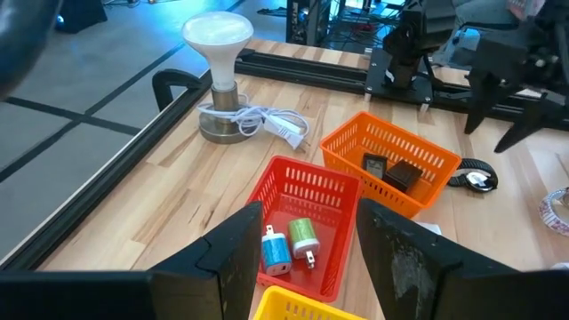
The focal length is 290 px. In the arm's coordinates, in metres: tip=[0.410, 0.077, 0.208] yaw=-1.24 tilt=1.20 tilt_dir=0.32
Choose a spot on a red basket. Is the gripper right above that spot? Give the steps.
Red basket: pixel (303, 190)
Spot straight below the gripper: below the image
Gap right in the image ≈ 0.014 m
Gap up in the image ≈ 0.188 m
Image right, in the arm's axes = (cos(yaw), sin(yaw)) = (cos(-1.24), sin(-1.24)) = (0.325, -0.946)
Image up, in the arm's axes = (-sin(yaw), cos(yaw)) = (0.946, 0.325)
Move = gap right × image right + gap up × image up = 0.014 × (0.325, -0.946) + 0.188 × (0.946, 0.325) = (0.182, 0.048) m
New position = tip + move = (0.410, 0.077) + (0.182, 0.048) = (0.592, 0.125) m
Length of the move = √(0.182² + 0.048²) = 0.188 m
Lined up (within 0.02 m)? 0.188 ≥ 0.02, so no
